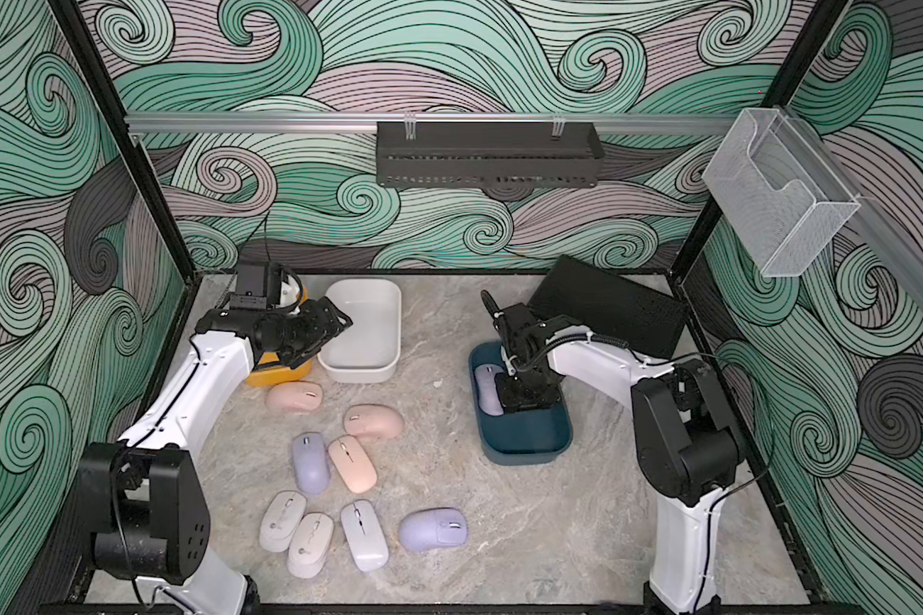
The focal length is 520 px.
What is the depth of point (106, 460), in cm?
44.4
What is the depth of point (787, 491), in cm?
92.8
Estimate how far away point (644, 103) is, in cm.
96.1
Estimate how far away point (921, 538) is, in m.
0.691
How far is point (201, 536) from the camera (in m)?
0.485
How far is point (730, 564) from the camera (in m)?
0.819
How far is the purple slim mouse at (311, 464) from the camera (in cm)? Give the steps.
True span ≈ 10.6 cm
Edges: (311, 433), (311, 494)
Apparent span = 494 - 433 = 61 px
Depth = focal length · true span / apparent span = 520 · 10.6 / 61 = 90.4 cm
